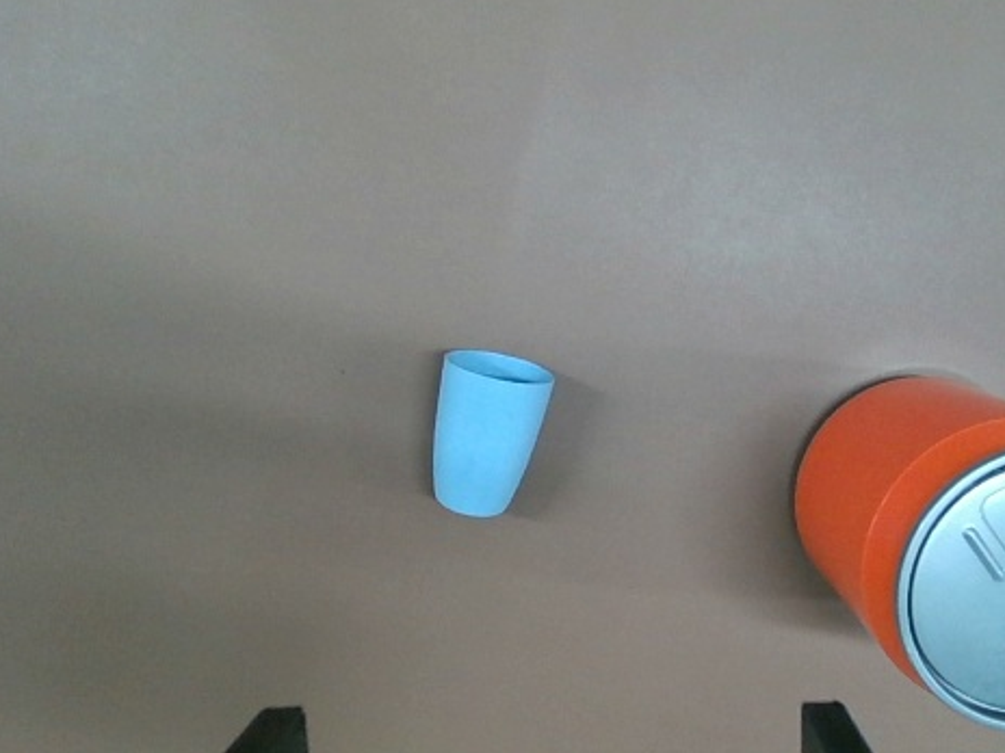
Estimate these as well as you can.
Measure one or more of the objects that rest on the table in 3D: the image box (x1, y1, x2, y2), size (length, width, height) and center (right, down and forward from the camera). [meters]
1. blue plastic cup: [433, 351, 554, 517], [0.111, 0.074, 0.067], [-0.010, 0.042, 0.609] m

